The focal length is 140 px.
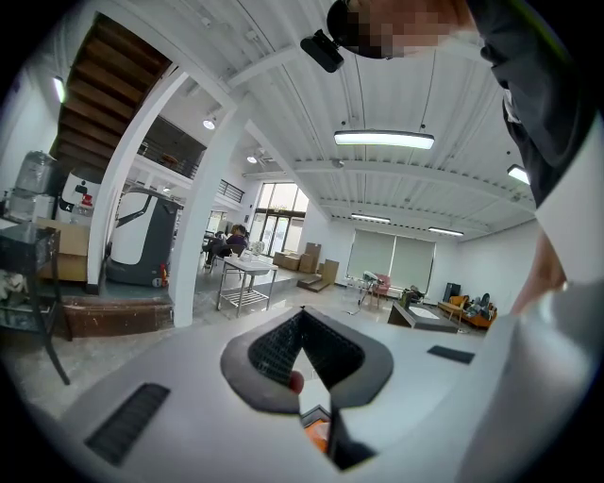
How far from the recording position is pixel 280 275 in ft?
12.749

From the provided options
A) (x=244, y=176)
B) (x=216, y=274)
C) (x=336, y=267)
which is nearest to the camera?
(x=216, y=274)

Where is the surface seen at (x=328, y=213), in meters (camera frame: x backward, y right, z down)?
(-5.209, 1.031, -0.911)

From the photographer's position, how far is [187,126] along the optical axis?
4039mm

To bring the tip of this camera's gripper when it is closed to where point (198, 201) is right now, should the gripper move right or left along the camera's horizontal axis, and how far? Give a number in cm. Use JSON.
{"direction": "left", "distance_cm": 101.5}

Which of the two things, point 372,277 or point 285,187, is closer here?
point 372,277

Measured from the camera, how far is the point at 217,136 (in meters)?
1.263

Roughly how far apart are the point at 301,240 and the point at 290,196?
1.857 m

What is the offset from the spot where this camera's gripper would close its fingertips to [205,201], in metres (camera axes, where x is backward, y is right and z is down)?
(-1.150, -0.981, -0.425)

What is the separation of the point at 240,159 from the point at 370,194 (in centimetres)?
583.4

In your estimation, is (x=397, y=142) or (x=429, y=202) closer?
(x=397, y=142)

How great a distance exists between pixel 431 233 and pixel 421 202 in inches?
97.08

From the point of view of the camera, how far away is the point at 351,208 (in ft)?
13.322

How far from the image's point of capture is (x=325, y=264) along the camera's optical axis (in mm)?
5456

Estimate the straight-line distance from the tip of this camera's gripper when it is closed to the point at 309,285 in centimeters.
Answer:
430.4

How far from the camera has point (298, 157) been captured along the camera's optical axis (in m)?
2.569

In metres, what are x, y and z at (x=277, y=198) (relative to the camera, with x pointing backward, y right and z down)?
(-5.867, -0.991, -1.677)

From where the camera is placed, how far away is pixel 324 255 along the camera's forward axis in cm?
549.1

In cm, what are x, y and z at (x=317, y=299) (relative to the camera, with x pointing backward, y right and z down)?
(-339.3, 40.9, 155.3)

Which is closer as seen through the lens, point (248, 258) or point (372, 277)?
point (248, 258)

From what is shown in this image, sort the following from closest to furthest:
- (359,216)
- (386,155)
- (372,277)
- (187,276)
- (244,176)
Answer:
1. (187,276)
2. (386,155)
3. (372,277)
4. (359,216)
5. (244,176)

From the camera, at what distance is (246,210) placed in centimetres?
616.9

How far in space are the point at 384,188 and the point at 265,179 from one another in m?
4.846

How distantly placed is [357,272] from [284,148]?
15.670ft

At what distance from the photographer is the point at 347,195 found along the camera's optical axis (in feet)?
11.909

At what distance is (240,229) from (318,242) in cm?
360.7

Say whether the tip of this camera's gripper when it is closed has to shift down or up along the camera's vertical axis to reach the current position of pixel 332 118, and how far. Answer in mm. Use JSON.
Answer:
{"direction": "up", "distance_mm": 1633}
